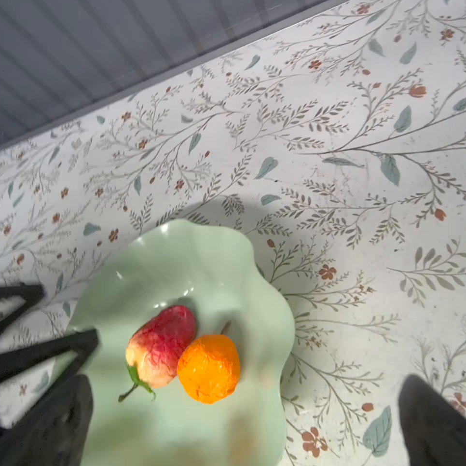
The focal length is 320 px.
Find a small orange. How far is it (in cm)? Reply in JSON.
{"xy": [210, 361], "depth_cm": 25.6}
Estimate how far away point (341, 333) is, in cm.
27.5
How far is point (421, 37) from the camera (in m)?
0.362
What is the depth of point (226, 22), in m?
0.495
